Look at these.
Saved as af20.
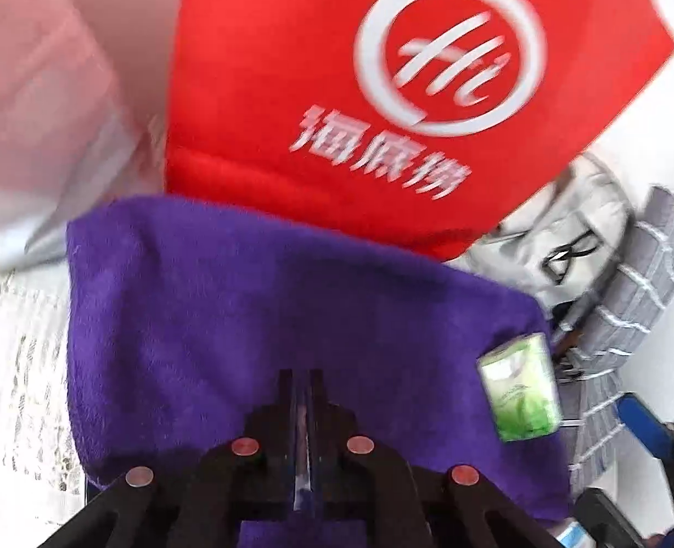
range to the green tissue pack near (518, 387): 21.8 cm
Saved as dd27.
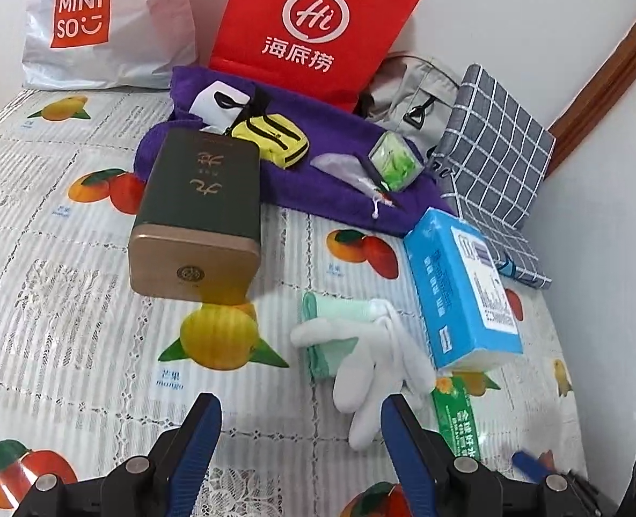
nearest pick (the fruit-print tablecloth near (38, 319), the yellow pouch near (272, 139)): The fruit-print tablecloth
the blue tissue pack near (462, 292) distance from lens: 27.1 cm
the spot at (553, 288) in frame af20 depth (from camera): 27.3 cm
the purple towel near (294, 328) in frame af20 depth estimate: 19.1 cm
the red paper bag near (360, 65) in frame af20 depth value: 12.2 cm
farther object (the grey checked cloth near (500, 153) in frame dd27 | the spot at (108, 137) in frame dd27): The grey checked cloth near (500, 153) in frame dd27
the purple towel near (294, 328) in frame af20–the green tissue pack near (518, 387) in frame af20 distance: 17.4 cm
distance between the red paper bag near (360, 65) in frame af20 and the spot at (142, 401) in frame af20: 17.6 cm
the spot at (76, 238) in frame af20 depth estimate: 12.3 cm
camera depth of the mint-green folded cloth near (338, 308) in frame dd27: 25.4 cm
